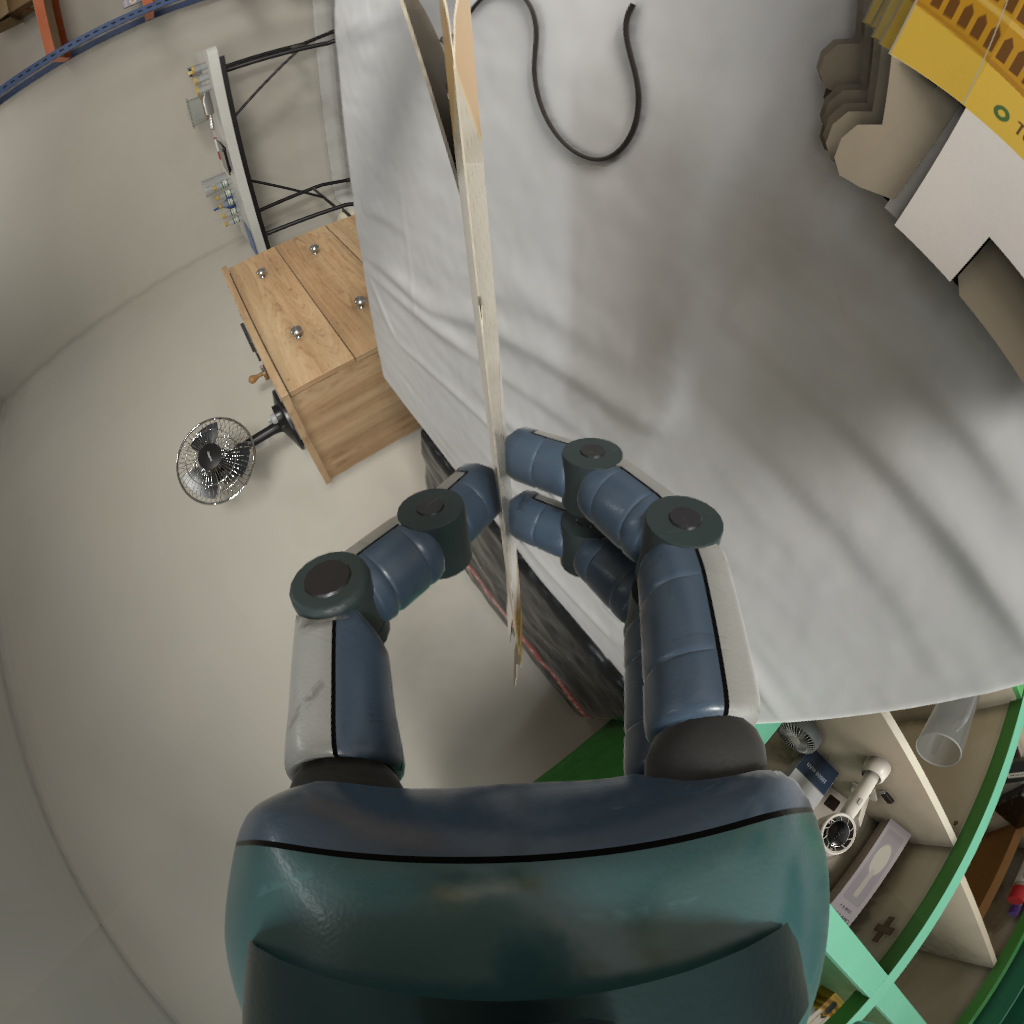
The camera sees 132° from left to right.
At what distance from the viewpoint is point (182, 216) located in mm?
1635

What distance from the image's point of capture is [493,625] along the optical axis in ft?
4.080

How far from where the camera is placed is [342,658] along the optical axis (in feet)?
0.217

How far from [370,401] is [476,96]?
49.42 inches

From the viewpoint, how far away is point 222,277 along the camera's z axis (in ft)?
6.033

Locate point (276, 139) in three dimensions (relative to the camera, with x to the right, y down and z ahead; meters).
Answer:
(-1.335, -2.111, 1.639)

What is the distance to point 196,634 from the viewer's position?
1119 mm

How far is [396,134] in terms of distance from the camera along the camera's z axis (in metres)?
0.322

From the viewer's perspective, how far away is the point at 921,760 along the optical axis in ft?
2.134

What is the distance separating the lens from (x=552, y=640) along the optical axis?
34.32 inches

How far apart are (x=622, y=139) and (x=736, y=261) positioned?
0.092 metres

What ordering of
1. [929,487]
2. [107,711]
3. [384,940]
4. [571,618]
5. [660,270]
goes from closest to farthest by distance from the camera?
[384,940]
[929,487]
[660,270]
[571,618]
[107,711]

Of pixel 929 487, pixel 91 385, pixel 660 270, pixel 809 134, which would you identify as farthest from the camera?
pixel 91 385

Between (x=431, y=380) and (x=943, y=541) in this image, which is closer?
(x=943, y=541)

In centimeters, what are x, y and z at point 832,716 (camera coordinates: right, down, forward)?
(26.1, 16.7, 27.0)

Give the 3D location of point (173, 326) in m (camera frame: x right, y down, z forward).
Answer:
(-1.722, -0.944, 1.666)

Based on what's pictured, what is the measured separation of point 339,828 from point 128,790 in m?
1.711

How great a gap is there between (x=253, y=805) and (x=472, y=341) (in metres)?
1.330

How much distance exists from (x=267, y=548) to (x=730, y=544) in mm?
1353

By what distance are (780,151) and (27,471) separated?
275.7 cm

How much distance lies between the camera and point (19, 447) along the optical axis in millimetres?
1294

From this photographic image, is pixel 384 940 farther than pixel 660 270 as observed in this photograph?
No
